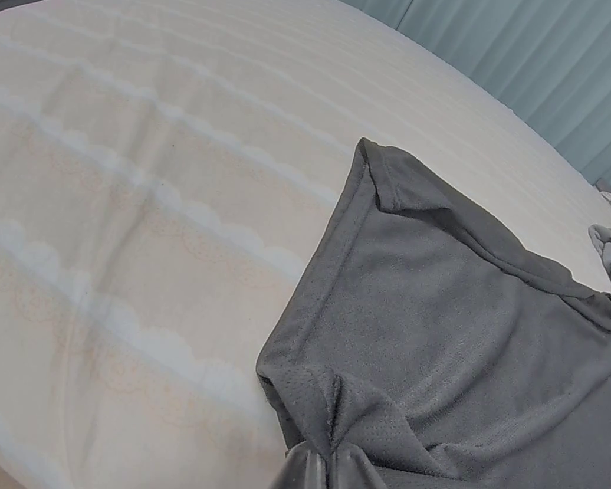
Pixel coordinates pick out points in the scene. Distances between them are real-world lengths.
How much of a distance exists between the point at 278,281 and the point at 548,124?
1.736 meters

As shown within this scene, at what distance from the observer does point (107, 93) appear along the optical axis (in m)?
0.222

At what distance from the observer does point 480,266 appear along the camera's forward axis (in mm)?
242

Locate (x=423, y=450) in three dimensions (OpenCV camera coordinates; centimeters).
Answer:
(5.3, 9.2, 11.3)

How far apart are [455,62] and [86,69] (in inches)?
61.10

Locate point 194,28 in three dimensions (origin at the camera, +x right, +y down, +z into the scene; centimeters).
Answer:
(-15.1, -29.7, 36.9)

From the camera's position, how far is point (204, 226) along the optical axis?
0.175m

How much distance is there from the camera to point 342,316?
166 millimetres

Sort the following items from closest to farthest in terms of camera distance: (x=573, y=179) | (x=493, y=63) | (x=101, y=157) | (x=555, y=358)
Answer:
(x=101, y=157) < (x=555, y=358) < (x=573, y=179) < (x=493, y=63)

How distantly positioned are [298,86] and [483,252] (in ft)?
0.874

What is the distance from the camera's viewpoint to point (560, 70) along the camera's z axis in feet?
3.496

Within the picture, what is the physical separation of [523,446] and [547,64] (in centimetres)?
167.3

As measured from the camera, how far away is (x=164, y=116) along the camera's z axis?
22.6cm

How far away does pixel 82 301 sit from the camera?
4.91 inches

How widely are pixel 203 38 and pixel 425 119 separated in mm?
327

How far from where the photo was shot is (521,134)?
30.48 inches

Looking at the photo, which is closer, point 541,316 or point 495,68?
point 541,316

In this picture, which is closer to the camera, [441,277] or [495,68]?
[441,277]

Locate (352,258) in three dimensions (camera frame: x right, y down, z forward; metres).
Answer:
(0.030, 0.009, 0.196)

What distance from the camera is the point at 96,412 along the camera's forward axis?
0.099 metres

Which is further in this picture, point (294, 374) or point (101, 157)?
point (101, 157)

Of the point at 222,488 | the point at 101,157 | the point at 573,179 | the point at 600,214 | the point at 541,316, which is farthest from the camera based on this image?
the point at 573,179

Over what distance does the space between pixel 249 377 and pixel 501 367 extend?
17.1cm
